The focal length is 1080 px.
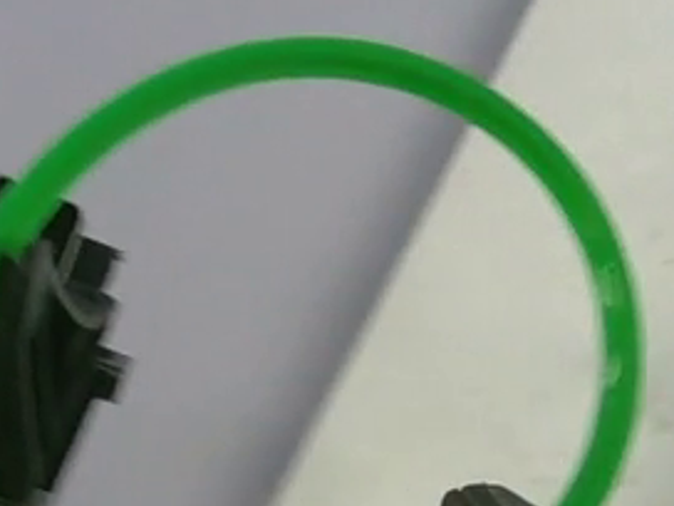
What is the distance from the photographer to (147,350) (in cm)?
83.4

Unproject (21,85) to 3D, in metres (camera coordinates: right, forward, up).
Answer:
(-0.232, 0.784, 0.122)

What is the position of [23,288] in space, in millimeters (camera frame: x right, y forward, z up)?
(-87, 291, -10)

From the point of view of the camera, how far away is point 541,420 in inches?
21.80

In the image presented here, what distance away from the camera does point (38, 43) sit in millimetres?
788

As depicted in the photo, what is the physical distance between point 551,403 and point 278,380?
0.360 meters

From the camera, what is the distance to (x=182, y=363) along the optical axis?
84.6cm

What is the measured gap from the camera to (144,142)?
32.48 inches

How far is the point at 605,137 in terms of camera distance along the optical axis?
661 mm

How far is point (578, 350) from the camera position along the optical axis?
1.850 ft

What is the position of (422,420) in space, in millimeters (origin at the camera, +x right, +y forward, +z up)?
(49, 640, -100)

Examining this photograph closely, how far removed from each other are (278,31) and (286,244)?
0.545 feet

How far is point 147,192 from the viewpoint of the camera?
2.716 ft

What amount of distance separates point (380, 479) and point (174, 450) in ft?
0.855

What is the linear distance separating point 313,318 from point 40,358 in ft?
1.927

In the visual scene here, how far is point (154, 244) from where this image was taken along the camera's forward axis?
0.833m
